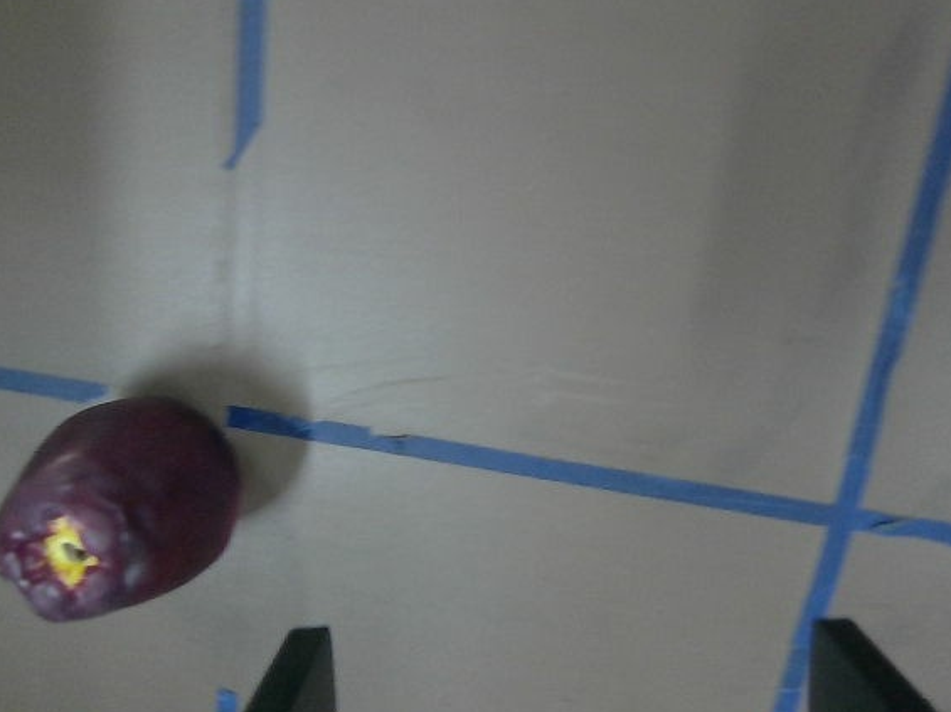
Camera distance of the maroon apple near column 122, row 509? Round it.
26 cm
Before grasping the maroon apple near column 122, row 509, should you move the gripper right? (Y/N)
N
